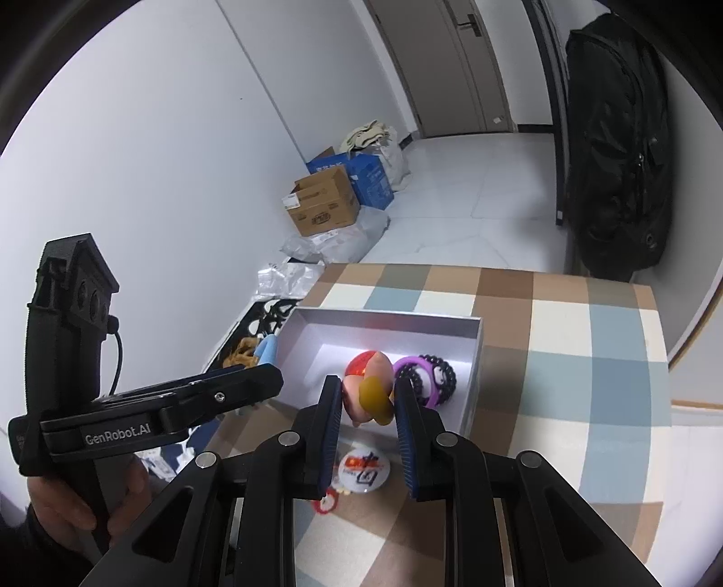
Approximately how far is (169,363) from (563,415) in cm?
110.3

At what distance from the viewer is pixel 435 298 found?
303 millimetres

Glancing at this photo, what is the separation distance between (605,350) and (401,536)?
0.23 m

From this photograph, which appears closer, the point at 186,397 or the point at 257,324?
the point at 186,397

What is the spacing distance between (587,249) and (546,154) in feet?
4.92

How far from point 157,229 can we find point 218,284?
0.34 metres

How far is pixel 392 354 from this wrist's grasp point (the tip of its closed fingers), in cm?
14.0

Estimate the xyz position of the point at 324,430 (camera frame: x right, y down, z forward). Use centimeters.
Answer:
(-1.4, 3.8, 8.5)

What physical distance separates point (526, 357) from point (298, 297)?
0.96m

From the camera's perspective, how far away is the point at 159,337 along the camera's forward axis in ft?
2.56

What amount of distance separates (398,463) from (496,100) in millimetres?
2444

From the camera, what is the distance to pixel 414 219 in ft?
4.03

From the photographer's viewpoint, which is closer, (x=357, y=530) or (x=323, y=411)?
(x=323, y=411)

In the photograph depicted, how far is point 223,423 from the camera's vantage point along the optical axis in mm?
283

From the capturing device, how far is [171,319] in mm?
817

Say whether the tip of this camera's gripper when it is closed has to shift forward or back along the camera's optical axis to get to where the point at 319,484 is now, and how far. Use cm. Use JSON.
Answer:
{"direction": "back", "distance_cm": 6.3}

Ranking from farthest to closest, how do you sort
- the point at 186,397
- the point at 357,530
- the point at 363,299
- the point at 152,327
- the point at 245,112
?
the point at 245,112
the point at 152,327
the point at 363,299
the point at 357,530
the point at 186,397

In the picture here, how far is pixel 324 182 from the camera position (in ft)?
3.26

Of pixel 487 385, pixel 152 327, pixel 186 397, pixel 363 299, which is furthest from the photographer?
pixel 152 327

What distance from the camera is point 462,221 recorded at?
1096mm

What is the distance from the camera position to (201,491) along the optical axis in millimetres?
52

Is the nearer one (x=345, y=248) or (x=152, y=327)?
(x=152, y=327)

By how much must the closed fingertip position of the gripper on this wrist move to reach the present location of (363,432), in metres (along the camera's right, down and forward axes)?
(-0.005, 0.044, 0.048)

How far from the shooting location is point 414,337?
23.7 centimetres

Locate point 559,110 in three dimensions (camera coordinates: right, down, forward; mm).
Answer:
(576, -616, 522)

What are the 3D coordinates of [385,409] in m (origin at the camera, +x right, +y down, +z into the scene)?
(0.007, 0.040, 0.112)

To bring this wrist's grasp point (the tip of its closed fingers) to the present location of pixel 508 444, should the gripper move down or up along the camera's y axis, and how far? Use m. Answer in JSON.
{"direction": "down", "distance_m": 0.062}
